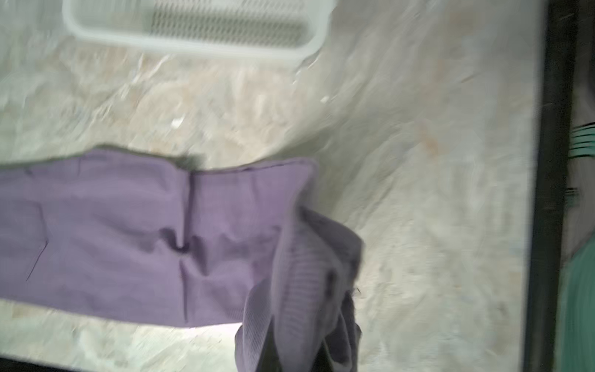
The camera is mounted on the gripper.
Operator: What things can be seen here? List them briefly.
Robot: Purple cloth, white plastic basket, marbled surface, dark edging
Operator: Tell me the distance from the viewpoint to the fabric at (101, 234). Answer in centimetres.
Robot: 39.4 centimetres
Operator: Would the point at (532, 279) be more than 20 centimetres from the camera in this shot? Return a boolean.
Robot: True
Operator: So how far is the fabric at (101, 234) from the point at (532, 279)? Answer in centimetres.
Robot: 67.8 centimetres
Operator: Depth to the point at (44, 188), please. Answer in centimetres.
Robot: 40.0 centimetres
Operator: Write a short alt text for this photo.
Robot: A blurry overhead view of purple cloth on a marbled surface, with part of a pale plastic container in view.
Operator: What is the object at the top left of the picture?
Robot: It is a white plastic basket or tray with a perforated base, only partly in view.
